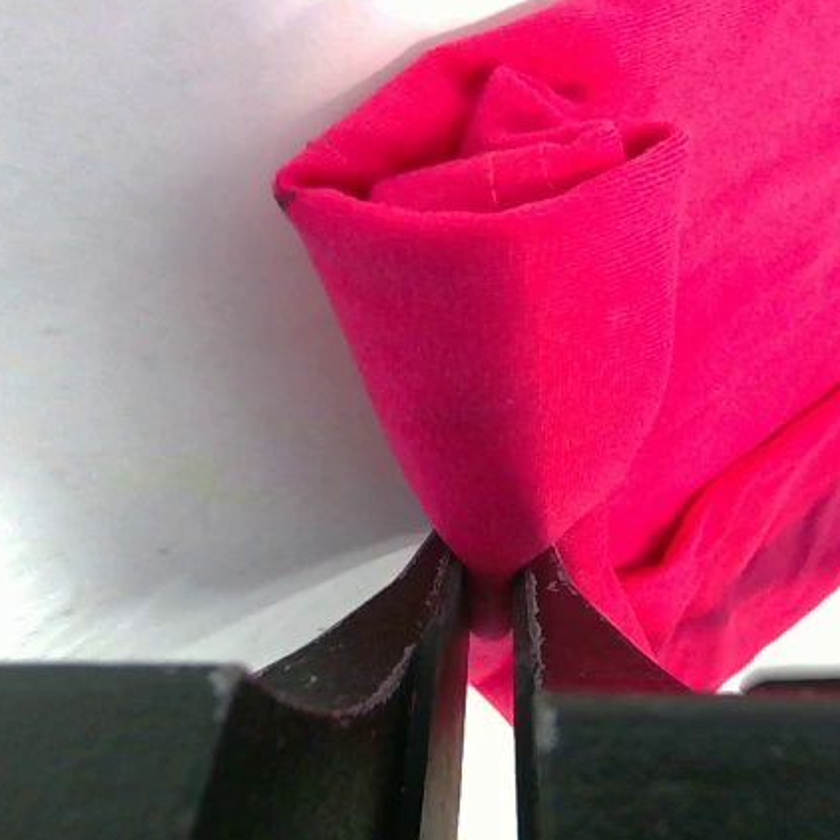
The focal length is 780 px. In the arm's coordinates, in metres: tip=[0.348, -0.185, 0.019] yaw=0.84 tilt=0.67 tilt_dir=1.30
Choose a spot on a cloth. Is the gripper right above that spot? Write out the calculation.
Cloth: pixel (705, 255)
Going straight down, the gripper lands at: (472, 512)
Gap right in the image ~ 0.053 m
Gap up in the image ~ 0.043 m
Image right, in the arm's axes = (cos(yaw), sin(yaw)) = (cos(0.84), sin(0.84)) = (0.667, 0.745)
Image up, in the arm's axes = (-sin(yaw), cos(yaw)) = (-0.745, 0.667)
Move = gap right * image right + gap up * image up = 0.053 * (0.667, 0.745) + 0.043 * (-0.745, 0.667) = (0.003, 0.068) m
New position = tip + move = (0.348, -0.185) + (0.003, 0.068) = (0.351, -0.117) m
Length of the move = sqrt(0.003**2 + 0.068**2) = 0.068 m
Lined up (within 0.02 m)? 0.068 >= 0.02, so no
